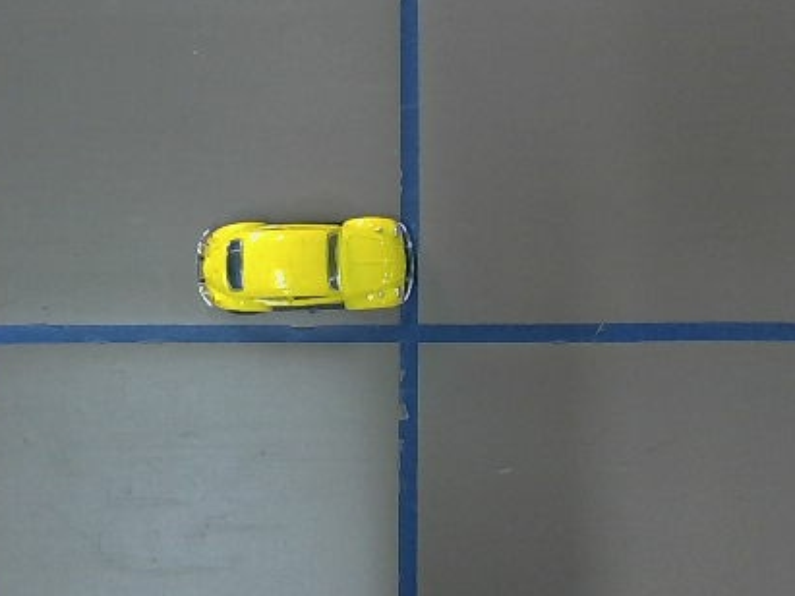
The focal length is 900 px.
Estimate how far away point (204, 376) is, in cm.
48.6
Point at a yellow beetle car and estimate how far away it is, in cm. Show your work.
Position in the image: (254, 266)
Opposite edges: (197, 268), (412, 261)
Span in the image = √((412 − 197)² + (268 − 261)²) = 215 px
True span ≈ 11.1 cm
Depth = focal length × true span ÷ span in the image = 900 × 11.1 ÷ 215 = 46.5 cm
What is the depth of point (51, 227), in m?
0.49
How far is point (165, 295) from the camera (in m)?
0.49
